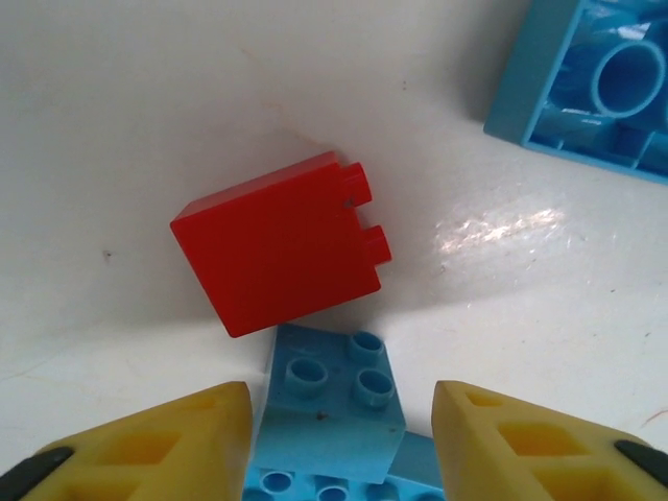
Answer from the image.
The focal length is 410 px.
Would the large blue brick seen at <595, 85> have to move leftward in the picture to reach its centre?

yes

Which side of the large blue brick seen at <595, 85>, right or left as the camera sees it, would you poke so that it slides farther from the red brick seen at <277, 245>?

left

